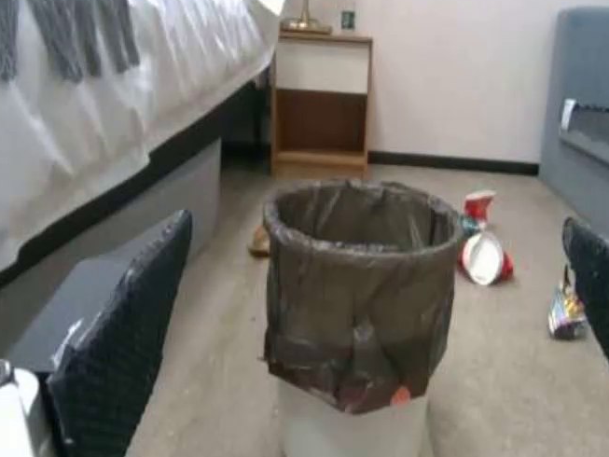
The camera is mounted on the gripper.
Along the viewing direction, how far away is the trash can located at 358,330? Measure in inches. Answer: Looks like 19.1 in.
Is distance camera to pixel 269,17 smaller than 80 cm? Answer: no
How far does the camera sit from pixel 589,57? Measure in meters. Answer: Maybe 1.718 m.
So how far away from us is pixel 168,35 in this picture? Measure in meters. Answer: Looks like 0.839 m.
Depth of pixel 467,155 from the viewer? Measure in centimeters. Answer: That's 202.8 cm.
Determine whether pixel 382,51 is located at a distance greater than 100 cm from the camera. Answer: yes
